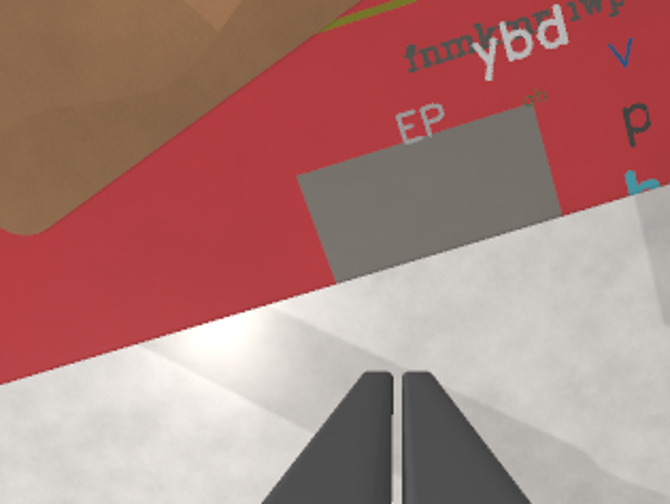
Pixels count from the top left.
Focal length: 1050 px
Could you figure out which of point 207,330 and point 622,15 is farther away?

Point 207,330.

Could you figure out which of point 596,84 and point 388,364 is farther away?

Point 388,364.

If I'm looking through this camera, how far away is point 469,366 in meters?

1.111m.

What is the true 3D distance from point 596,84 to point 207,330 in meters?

0.784m.

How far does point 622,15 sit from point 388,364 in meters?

0.782m.

